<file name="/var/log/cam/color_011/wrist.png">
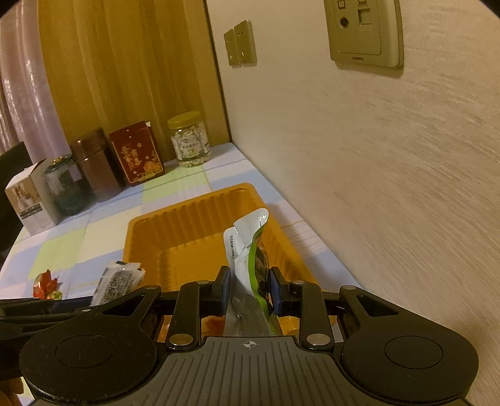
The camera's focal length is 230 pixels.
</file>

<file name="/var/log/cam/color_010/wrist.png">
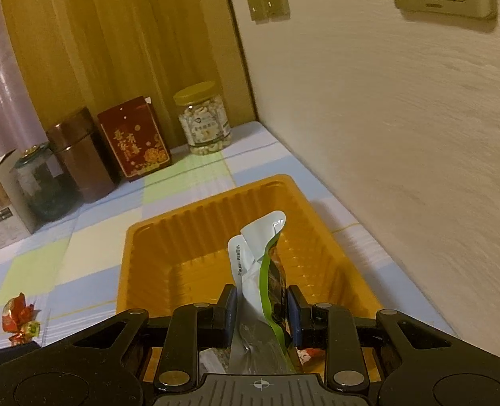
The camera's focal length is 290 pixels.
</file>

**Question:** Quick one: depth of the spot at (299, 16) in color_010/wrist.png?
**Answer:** Estimated at 31.4 centimeters.

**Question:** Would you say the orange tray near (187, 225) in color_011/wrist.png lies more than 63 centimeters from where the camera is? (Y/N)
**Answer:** N

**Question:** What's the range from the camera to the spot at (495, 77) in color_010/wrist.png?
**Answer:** Maybe 11.2 centimeters.

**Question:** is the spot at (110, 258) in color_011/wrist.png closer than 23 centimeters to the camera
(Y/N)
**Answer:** N

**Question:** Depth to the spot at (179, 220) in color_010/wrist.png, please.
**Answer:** The spot at (179, 220) in color_010/wrist.png sits about 35.3 centimeters away.

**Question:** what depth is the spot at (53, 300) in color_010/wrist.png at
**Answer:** Around 37.4 centimeters.

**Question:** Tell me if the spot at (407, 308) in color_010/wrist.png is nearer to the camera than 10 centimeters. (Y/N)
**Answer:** N

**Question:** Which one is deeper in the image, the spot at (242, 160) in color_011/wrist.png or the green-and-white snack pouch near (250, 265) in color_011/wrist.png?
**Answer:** I'd go with the spot at (242, 160) in color_011/wrist.png.

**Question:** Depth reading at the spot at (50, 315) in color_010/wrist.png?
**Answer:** 34.8 centimeters, roughly.

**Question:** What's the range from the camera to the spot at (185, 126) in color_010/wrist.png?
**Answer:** About 59.9 centimeters.

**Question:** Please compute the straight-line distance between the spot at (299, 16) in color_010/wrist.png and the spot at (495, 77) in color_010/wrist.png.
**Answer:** Looks like 26.8 centimeters.

